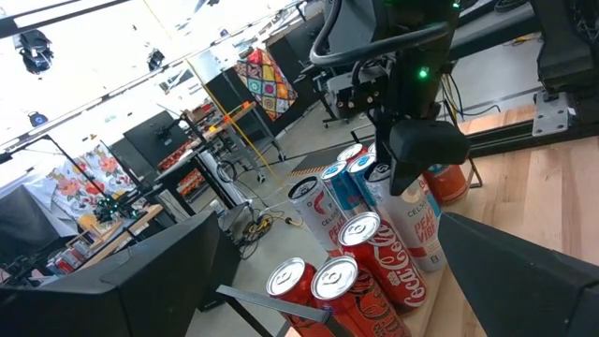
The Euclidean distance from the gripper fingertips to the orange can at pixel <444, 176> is 16.2 in.
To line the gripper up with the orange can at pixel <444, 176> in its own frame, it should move 8.1 in to the right and 4.3 in down.
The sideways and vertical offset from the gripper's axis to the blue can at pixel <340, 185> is 2.0 in to the right and 5.5 in down.
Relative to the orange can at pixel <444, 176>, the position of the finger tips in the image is lower.
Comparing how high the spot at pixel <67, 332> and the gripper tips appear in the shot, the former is lower.
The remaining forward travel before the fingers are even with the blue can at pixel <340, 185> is 14.5 in.
